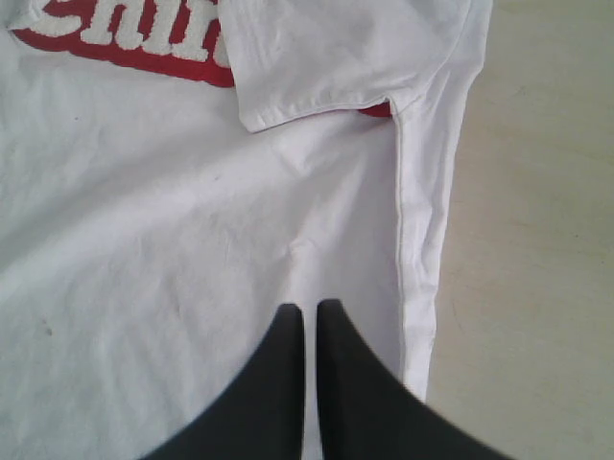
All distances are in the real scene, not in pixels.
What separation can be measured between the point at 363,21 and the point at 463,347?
0.637 feet

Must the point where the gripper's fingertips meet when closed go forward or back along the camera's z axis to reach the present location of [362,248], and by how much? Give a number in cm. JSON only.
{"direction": "forward", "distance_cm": 15.3}

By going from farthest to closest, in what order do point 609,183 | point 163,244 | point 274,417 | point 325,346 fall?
point 163,244, point 609,183, point 325,346, point 274,417

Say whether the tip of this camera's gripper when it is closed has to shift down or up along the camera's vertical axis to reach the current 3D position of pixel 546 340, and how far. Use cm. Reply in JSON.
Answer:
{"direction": "down", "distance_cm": 3.3}

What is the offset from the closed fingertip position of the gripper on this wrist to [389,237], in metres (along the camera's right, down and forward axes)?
(0.046, -0.018, 0.149)

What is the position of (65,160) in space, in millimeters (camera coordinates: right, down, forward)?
(-169, -35, 336)

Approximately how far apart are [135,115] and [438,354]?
0.247 metres

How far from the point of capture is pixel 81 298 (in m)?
0.316

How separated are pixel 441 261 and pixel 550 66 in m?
0.124

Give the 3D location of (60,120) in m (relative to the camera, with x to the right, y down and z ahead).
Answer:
(-0.176, -0.065, 0.342)

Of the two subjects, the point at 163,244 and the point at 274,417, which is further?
the point at 163,244

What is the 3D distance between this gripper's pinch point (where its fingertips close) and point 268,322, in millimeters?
168

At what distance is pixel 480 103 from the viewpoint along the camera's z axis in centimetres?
27.1

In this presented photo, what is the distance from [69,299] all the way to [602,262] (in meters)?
0.320

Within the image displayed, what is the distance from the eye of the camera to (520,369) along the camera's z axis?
0.246m

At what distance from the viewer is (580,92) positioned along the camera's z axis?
0.259 metres

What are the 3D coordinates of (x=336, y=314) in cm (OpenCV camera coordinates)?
(0.7, 2.4, 10.7)

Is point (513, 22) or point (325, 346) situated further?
point (513, 22)

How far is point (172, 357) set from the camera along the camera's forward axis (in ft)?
0.966

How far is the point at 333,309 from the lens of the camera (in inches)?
4.36

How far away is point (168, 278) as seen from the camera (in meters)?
0.303

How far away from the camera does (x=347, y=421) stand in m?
0.068

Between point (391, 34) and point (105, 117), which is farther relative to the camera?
point (105, 117)

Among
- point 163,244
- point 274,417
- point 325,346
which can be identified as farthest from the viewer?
point 163,244

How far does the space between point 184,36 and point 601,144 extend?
26.5cm

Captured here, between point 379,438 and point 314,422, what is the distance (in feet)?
0.164

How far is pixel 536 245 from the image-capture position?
0.253 metres
